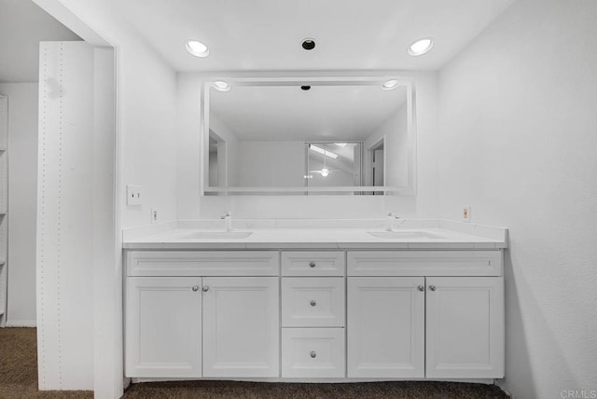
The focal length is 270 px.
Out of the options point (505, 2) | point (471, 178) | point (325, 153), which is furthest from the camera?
point (325, 153)

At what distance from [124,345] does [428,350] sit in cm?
165

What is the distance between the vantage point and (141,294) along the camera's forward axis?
4.90ft

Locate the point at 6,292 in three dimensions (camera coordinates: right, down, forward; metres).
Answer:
(-2.53, 0.80, 2.37)

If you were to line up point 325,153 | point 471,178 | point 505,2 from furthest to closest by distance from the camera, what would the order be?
point 325,153
point 471,178
point 505,2

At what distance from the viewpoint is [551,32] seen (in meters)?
1.21

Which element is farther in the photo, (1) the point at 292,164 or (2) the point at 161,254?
(1) the point at 292,164

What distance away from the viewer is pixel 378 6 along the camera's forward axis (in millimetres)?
1458

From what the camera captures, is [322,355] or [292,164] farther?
[292,164]

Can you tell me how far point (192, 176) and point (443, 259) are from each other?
180cm

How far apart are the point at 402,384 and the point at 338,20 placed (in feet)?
6.95

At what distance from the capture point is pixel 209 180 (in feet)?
6.97

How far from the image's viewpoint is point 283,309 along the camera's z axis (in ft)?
4.85

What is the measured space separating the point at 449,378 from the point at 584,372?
1.88 ft

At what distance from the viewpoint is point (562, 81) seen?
1170mm

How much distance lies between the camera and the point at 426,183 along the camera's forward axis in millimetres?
2105

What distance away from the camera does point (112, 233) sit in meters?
1.46

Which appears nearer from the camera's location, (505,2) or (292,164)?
(505,2)

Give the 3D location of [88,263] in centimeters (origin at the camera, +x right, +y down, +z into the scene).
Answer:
(-115, 35, 150)

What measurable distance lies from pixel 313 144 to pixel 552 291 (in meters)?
1.59

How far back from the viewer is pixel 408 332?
4.82 feet

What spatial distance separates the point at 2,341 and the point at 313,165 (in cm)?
272

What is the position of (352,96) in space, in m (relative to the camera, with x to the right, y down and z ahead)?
(0.41, -0.79, 2.10)
